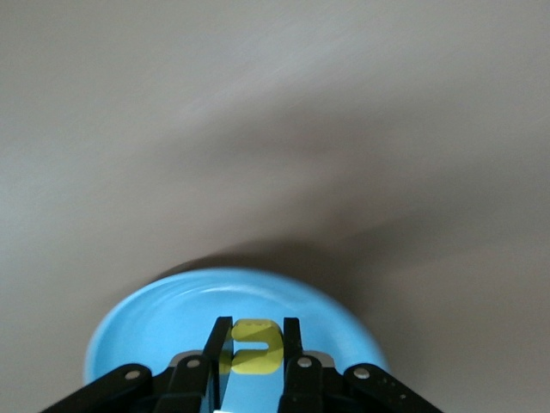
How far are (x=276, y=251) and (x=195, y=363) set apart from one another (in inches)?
3.83

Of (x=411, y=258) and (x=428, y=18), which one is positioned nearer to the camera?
(x=428, y=18)

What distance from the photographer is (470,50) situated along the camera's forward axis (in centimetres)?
16.5

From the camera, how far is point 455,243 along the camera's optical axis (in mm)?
197

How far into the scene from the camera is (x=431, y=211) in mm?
192

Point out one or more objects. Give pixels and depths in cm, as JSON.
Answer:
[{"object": "blue plate", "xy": [154, 322], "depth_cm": 21.8}]

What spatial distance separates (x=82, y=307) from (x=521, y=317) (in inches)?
11.42

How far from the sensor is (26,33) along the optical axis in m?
0.175

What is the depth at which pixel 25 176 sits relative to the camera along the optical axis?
20.0 cm

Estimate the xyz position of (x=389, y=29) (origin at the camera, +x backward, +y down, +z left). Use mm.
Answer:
(-164, -90, -56)

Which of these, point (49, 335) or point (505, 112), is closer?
point (505, 112)

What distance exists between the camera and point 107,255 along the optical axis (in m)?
0.213

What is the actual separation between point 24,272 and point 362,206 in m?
0.225

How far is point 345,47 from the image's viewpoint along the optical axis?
168mm

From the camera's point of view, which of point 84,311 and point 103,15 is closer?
point 103,15

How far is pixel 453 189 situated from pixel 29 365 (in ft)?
1.040

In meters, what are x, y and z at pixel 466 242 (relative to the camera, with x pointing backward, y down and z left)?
(-0.197, 0.019, -0.112)

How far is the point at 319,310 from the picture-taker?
0.662 feet
